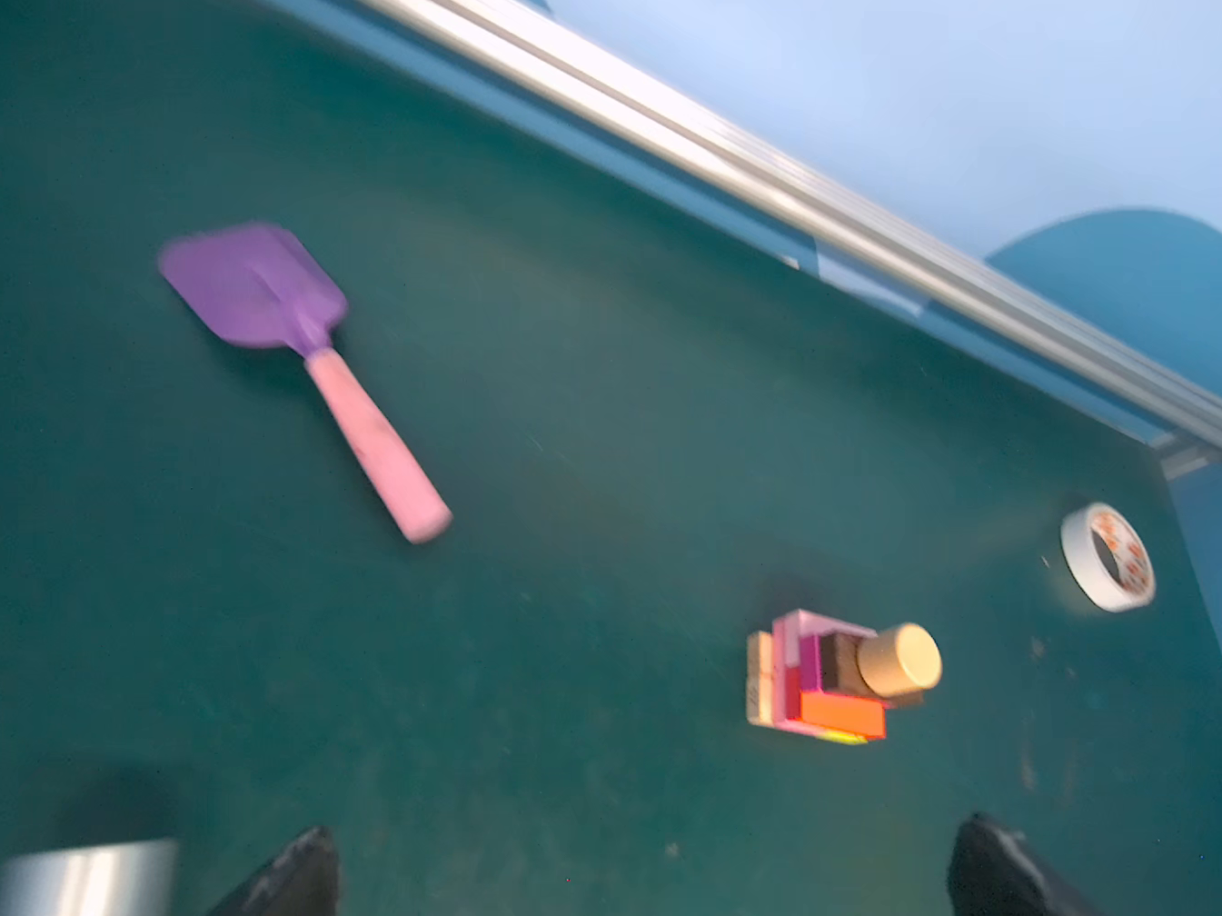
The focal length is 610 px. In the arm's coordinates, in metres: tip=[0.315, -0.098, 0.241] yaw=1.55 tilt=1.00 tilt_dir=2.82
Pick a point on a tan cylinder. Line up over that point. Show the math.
Tan cylinder: pixel (897, 657)
Spot straight below the gripper: (431, 831)
Offset right in the picture: about 0.200 m
Offset up in the picture: about 0.070 m
Picture right, in the arm's axes = (cos(yaw), sin(yaw)) = (cos(1.55), sin(1.55)) = (0.021, 1.000)
Picture up, in the arm's axes = (-sin(yaw), cos(yaw)) = (-1.000, 0.021)
Move = offset right * picture right + offset up * picture up = 0.200 * (0.021, 1.000) + 0.070 * (-1.000, 0.021) = (-0.066, 0.201) m
Goal = tip + move = (0.315, -0.098) + (-0.066, 0.201) = (0.249, 0.103) m
Length of the move = sqrt((-0.066)^2 + 0.201^2) = 0.212 m
Lined up before moving (within 0.02 m)? 0.212 >= 0.02, so no
